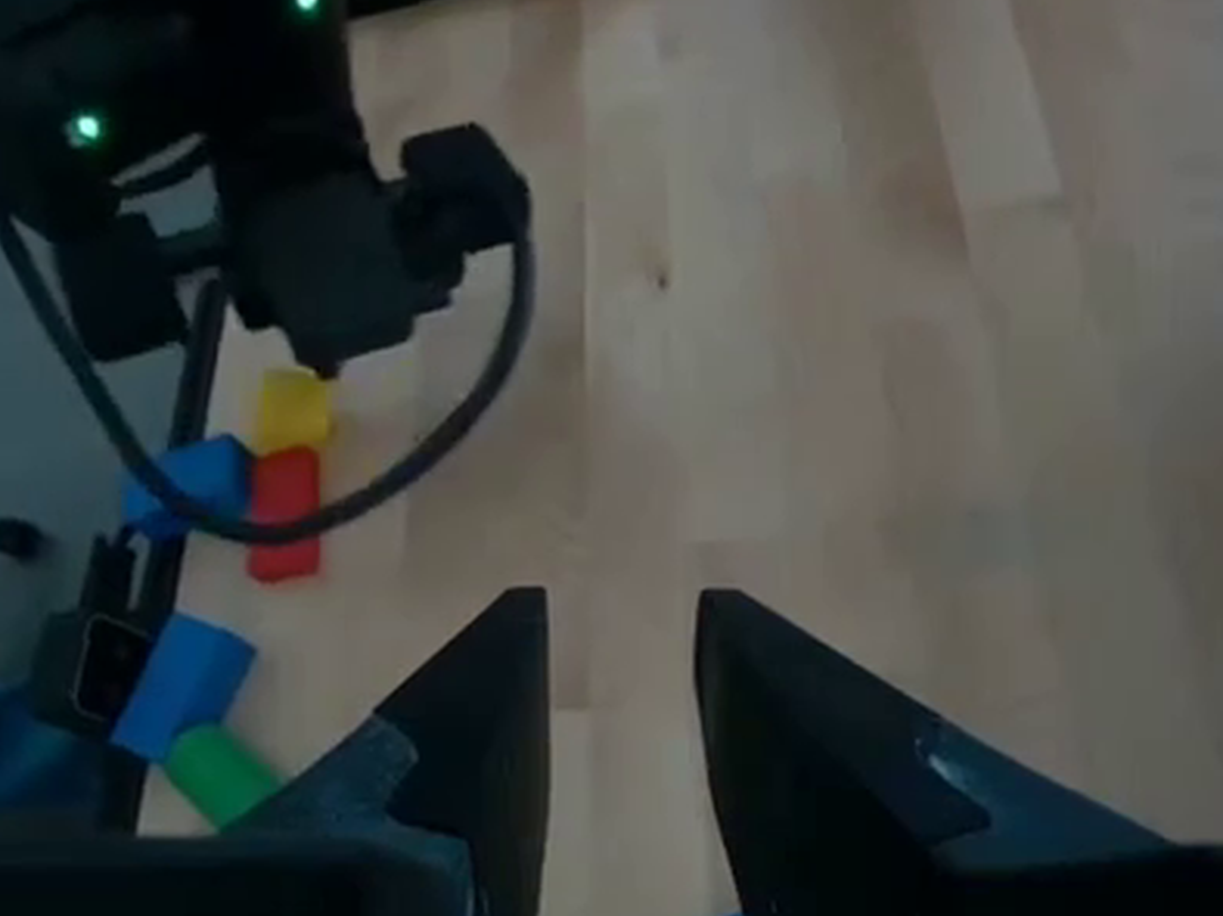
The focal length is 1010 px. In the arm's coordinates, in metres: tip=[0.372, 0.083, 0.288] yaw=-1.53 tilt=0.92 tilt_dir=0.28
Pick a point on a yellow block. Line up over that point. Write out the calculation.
Yellow block: at (293, 395)
Going straight down, the gripper lands at: (798, 909)
Gap right in the image: about -0.215 m
Gap up in the image: about 0.241 m
Image right, in the arm's axes = (cos(yaw), sin(yaw)) = (cos(-1.53), sin(-1.53)) = (0.041, -0.999)
Image up, in the arm's axes = (-sin(yaw), cos(yaw)) = (0.999, 0.041)
Move = gap right * image right + gap up * image up = -0.215 * (0.041, -0.999) + 0.241 * (0.999, 0.041) = (0.232, 0.225) m
Goal = tip + move = (0.372, 0.083) + (0.232, 0.225) = (0.604, 0.308) m
Length of the move = sqrt(0.232^2 + 0.225^2) = 0.323 m
Lined up before moving (within 0.02 m)? 0.323 >= 0.02, so no
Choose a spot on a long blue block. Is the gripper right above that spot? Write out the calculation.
Long blue block: at (203, 467)
Going straight down, the gripper lands at: (798, 909)
Gap right in the image: about -0.246 m
Gap up in the image: about 0.194 m
Image right, in the arm's axes = (cos(yaw), sin(yaw)) = (cos(-1.53), sin(-1.53)) = (0.041, -0.999)
Image up, in the arm's axes = (-sin(yaw), cos(yaw)) = (0.999, 0.041)
Move = gap right * image right + gap up * image up = -0.246 * (0.041, -0.999) + 0.194 * (0.999, 0.041) = (0.184, 0.254) m
Goal = tip + move = (0.372, 0.083) + (0.184, 0.254) = (0.556, 0.337) m
Length of the move = sqrt(0.184^2 + 0.254^2) = 0.314 m
Lined up (within 0.02 m)? 0.314 >= 0.02, so no
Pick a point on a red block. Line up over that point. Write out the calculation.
Red block: at (287, 473)
Going straight down, the gripper lands at: (798, 909)
Gap right in the image: about -0.210 m
Gap up in the image: about 0.193 m
Image right, in the arm's axes = (cos(yaw), sin(yaw)) = (cos(-1.53), sin(-1.53)) = (0.041, -0.999)
Image up, in the arm's axes = (-sin(yaw), cos(yaw)) = (0.999, 0.041)
Move = gap right * image right + gap up * image up = -0.210 * (0.041, -0.999) + 0.193 * (0.999, 0.041) = (0.184, 0.218) m
Goal = tip + move = (0.372, 0.083) + (0.184, 0.218) = (0.556, 0.301) m
Length of the move = sqrt(0.184^2 + 0.218^2) = 0.285 m
Lined up before moving (within 0.02 m)? 0.285 >= 0.02, so no
